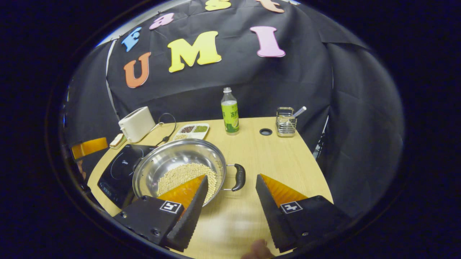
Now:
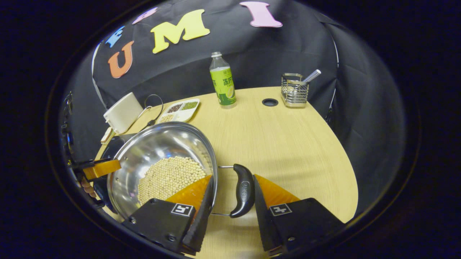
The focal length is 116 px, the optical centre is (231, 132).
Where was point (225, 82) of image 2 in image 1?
[232, 115]
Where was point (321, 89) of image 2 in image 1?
[314, 116]
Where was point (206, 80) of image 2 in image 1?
[215, 106]
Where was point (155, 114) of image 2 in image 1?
[168, 131]
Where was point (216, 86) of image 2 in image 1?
[225, 117]
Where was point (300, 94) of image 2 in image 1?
[290, 126]
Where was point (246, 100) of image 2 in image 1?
[247, 128]
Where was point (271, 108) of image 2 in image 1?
[266, 136]
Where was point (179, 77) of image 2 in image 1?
[191, 100]
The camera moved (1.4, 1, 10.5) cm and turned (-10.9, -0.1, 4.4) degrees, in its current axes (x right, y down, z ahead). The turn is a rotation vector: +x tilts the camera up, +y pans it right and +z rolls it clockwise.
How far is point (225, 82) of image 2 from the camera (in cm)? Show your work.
Same point in image 1: (232, 115)
Lens distortion: too large to triangulate
Depth ≈ 31.7 cm
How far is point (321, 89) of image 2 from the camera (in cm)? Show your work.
Same point in image 1: (314, 116)
Lens distortion: too large to triangulate
Depth ≈ 53.9 cm
